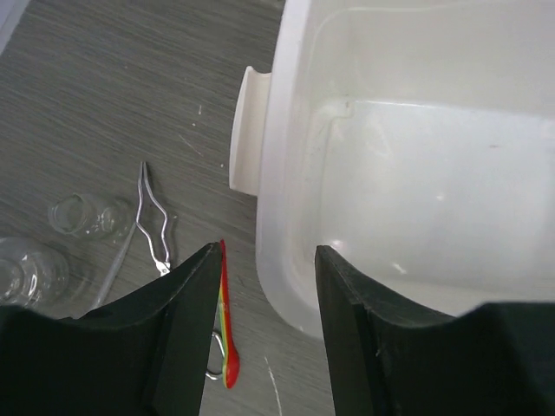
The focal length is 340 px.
depth of pixel [433, 200]
(Unit: metres) Just the number.
Answer: 0.349
distance pixel [217, 252] and pixel [271, 202]
(Unit: metres) Just the number.
Answer: 0.047
is pixel [271, 202] behind pixel [218, 136] depth-wise
(Y/N)
Answer: N.
hey which is further back, pixel [159, 339] or pixel [244, 115]
Answer: pixel [244, 115]
Which is closest to the camera between pixel [217, 252] and pixel [141, 188]?
Answer: pixel [217, 252]
How distant is pixel [433, 200] from pixel [218, 136]? (Unit: metres) Just the number.
Answer: 0.234
